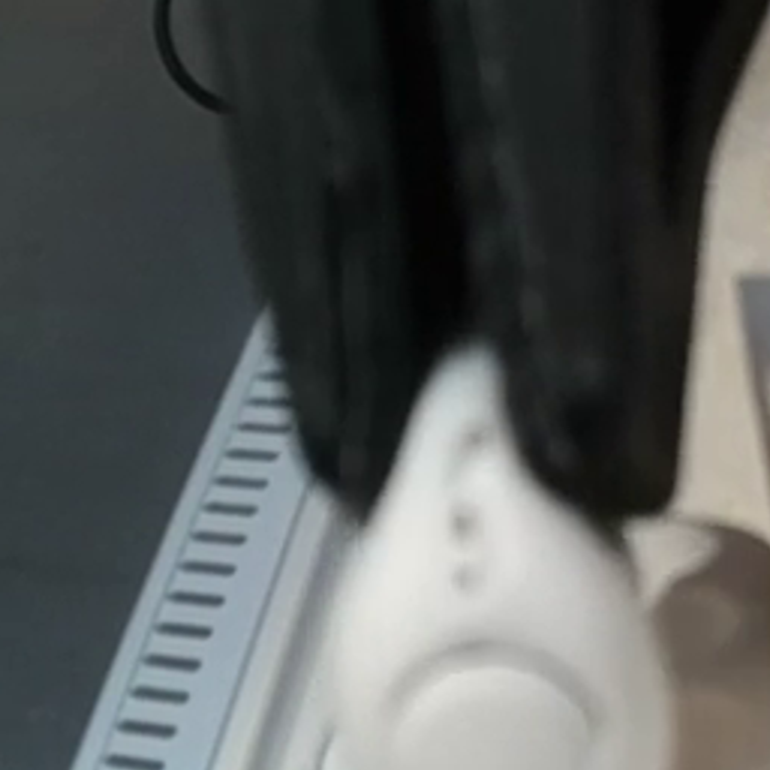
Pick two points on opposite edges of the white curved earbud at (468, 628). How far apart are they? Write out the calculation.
Real span ≈ 1.5 cm
Edges: (331, 678), (631, 570)
Apparent span = √((631 - 331)² + (678 - 570)²) = 319 px
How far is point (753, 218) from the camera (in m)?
0.533
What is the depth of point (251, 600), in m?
0.427
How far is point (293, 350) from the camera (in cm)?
7.4
